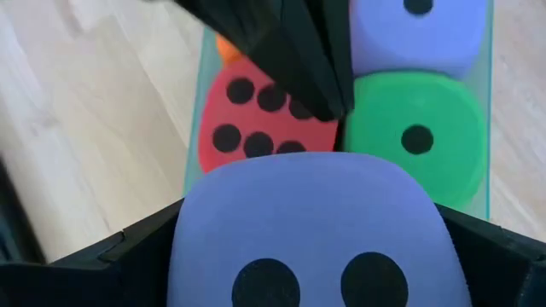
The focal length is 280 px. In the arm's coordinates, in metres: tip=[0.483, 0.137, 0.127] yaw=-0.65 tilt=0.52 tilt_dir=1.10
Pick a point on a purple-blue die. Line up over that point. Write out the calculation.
Purple-blue die: at (311, 230)
Going straight down, the gripper lands at: (300, 204)
Gap right in the image ~ 0.003 m
Gap up in the image ~ -0.005 m
Image right, in the arm's axes = (cos(yaw), sin(yaw)) = (cos(-0.65), sin(-0.65)) = (0.796, -0.605)
Image up, in the arm's axes = (-sin(yaw), cos(yaw)) = (0.605, 0.796)
Move = gap right * image right + gap up * image up = 0.003 * (0.796, -0.605) + (-0.005) * (0.605, 0.796) = (-0.001, -0.006) m
Goal = tip + move = (0.483, 0.137) + (-0.001, -0.006) = (0.482, 0.131) m
Length of the move = sqrt((-0.001)**2 + (-0.006)**2) = 0.006 m
Already lined up (within 0.02 m)? 0.006 < 0.02, so yes
